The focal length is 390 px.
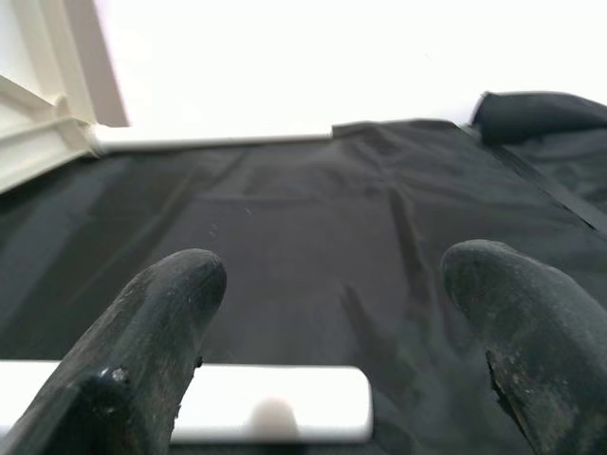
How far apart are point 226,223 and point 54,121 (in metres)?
0.344

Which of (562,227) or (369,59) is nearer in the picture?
(562,227)

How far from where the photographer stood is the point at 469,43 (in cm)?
59.0

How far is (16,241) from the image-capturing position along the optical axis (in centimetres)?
31.0

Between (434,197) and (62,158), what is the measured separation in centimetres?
48.3

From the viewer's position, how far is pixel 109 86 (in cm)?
63.8

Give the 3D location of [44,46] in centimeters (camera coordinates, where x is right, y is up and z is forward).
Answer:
(-32.9, 22.5, 49.2)

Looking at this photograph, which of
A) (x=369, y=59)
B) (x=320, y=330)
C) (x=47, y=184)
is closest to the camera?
(x=320, y=330)

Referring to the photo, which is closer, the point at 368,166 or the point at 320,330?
the point at 320,330

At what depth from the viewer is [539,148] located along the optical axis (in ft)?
1.507

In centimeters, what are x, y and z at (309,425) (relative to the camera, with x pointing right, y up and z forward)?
(0.3, -7.5, 14.2)

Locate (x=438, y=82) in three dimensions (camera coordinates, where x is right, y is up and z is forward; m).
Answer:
(0.222, 0.226, 0.618)

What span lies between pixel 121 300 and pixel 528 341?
0.074m

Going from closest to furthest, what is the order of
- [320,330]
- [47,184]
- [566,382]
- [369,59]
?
1. [566,382]
2. [320,330]
3. [47,184]
4. [369,59]

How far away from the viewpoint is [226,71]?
63.9 centimetres

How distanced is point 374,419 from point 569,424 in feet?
0.333

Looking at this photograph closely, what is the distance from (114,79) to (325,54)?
357mm

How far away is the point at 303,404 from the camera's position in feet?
0.482

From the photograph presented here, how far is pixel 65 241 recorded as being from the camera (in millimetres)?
307

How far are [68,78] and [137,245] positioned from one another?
375 millimetres

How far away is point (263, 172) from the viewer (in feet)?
1.541

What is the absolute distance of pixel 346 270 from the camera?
255mm

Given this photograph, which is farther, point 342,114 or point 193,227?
point 342,114
